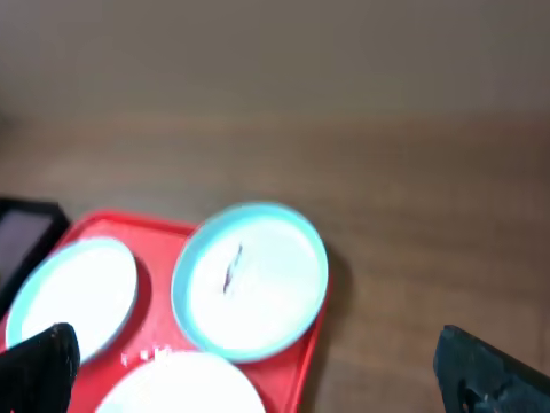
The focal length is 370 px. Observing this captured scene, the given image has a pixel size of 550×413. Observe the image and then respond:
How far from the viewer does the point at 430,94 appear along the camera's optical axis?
1.769ft

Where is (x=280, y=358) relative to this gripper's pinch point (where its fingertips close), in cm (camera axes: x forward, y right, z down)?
(28.1, 1.0, 11.9)

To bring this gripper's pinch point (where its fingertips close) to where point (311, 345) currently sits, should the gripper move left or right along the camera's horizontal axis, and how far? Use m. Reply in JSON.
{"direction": "right", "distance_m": 0.040}

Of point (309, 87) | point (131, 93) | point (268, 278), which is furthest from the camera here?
point (131, 93)

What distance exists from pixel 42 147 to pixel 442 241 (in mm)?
779

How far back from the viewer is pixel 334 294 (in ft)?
1.349

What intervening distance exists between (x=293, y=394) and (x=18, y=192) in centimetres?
63.6

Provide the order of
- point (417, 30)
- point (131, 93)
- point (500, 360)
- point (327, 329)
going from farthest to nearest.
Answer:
point (131, 93) > point (417, 30) > point (327, 329) > point (500, 360)

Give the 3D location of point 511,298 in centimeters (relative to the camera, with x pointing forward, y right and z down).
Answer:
(37.0, 22.9, 9.0)

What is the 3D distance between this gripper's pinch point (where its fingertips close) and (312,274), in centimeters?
32.4

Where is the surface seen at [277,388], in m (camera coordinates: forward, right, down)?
(0.358, 0.002, 0.175)

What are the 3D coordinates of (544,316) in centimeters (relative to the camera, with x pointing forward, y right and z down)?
(35.4, 25.0, 10.1)

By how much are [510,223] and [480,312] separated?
0.116 meters

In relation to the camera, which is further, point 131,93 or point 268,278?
point 131,93

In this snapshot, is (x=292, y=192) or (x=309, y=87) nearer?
(x=292, y=192)

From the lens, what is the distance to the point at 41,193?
0.657m

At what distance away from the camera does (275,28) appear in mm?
525

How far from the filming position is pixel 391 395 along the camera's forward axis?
0.339 meters

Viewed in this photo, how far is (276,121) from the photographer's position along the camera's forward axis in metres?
0.632

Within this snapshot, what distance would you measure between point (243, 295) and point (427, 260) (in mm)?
207

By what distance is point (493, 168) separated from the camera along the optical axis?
0.470 meters

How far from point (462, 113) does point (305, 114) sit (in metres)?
0.234

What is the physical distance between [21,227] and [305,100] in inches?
20.49

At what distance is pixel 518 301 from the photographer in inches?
14.47

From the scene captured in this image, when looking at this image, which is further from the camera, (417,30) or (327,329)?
(417,30)

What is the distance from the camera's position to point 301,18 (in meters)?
0.504

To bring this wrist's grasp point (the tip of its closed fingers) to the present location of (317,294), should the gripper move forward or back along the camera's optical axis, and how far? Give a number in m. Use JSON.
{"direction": "forward", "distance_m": 0.297}
